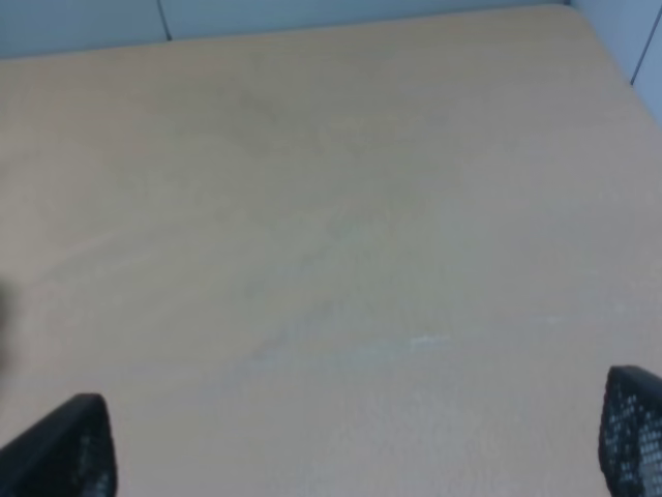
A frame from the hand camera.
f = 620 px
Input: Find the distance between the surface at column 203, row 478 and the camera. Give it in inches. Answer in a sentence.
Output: The depth of the surface at column 203, row 478 is 14.2 inches.
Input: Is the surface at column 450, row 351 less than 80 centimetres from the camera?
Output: Yes.
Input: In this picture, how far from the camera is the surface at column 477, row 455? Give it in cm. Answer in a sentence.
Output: The surface at column 477, row 455 sits 35.6 centimetres from the camera.
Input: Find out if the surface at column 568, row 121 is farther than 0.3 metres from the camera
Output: Yes.
